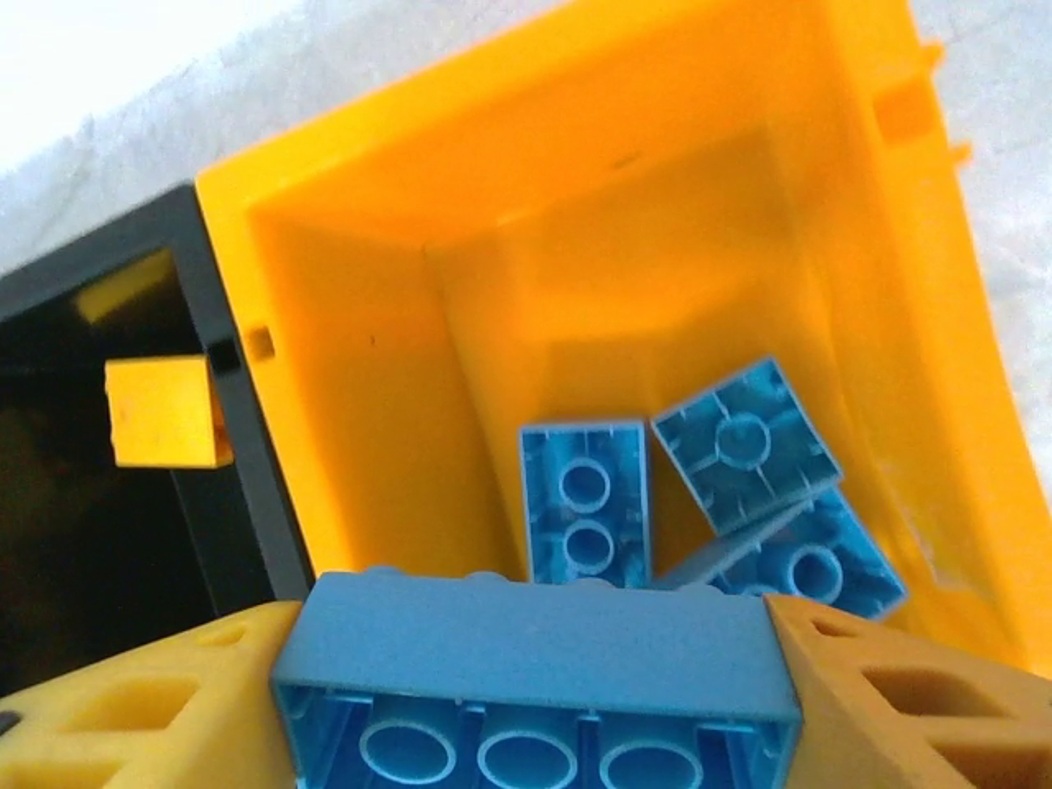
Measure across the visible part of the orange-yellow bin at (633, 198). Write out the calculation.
Actual size ≈ 12.4 cm
Edge pixels: (242, 336), (992, 336)
Size in the image = 992 − 242 = 750 px
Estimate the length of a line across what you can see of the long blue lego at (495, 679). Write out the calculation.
Actual size ≈ 6.0 cm
Edge pixels: (272, 679), (789, 679)
Size in the image = 789 − 272 = 517 px
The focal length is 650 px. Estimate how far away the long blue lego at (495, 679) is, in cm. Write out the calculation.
Depth = focal length × actual size / size in the image = 650 × 6.0 / 517 = 7.5 cm
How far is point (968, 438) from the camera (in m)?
0.092
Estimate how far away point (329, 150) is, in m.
0.116
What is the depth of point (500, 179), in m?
0.151
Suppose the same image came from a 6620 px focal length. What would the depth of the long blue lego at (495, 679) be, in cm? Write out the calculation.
Depth = focal length × actual size / size in the image = 6620 × 6.0 / 517 = 76.8 cm
